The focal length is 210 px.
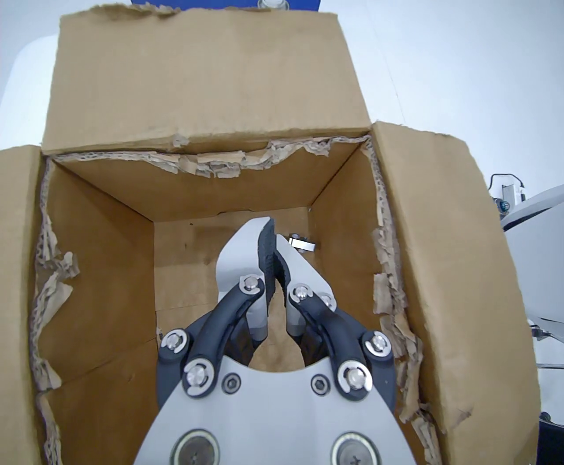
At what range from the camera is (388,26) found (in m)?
0.440

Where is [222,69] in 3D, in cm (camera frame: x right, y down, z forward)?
(-3.7, -12.2, 14.8)

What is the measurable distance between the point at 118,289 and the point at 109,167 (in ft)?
0.352

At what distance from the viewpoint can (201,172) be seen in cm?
16.0

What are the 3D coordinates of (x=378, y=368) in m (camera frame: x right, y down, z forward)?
(0.033, 0.041, 0.064)

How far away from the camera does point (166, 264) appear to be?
26.8cm

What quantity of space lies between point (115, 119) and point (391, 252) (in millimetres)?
205

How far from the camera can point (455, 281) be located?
136 millimetres

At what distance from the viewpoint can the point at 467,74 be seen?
42.1 cm

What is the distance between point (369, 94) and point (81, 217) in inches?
18.51

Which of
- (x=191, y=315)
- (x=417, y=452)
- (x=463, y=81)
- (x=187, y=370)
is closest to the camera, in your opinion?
(x=187, y=370)

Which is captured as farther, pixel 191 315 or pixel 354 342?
pixel 191 315

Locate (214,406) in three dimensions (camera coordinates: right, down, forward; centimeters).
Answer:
(-1.5, 4.4, 5.3)

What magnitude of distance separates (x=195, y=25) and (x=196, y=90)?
64 millimetres

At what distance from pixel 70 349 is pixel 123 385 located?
2.76 inches

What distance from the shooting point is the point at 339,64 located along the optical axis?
160 mm

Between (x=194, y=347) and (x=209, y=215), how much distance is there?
232 mm

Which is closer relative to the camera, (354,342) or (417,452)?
(354,342)

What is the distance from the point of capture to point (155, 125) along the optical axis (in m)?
0.135

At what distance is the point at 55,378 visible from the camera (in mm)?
106

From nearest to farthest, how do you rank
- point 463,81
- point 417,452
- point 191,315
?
point 417,452, point 191,315, point 463,81

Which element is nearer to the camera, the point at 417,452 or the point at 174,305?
the point at 417,452

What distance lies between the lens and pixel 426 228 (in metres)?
0.139
